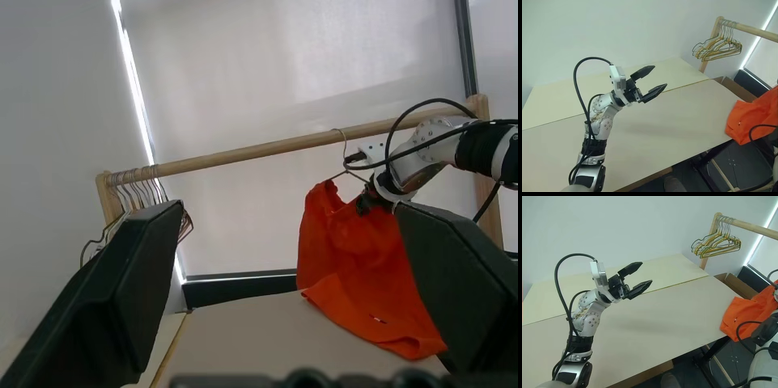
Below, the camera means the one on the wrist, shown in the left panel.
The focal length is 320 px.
Operator: Which one's nearer, the wooden rail at [267, 148] or pixel [377, 164]? Tell me briefly.
Robot: Pixel [377, 164] is in front.
Operator: Pick the nearer of pixel [366, 133] and pixel [88, 287]. Tell me briefly.
Robot: pixel [88, 287]
Operator: The shorts at [356, 274] are how far from the camera? Tell me briefly.
Robot: That's 61.5 centimeters.
Operator: I need the actual distance from the shorts at [356, 274] to pixel [88, 287], not the on-screen one. Tell me briefly.
Robot: Around 61.3 centimeters.
Operator: Along the camera's viewing axis, how much farther is pixel [364, 73] than pixel [429, 269]? Tell me briefly.
Robot: Estimated 109.4 centimeters.
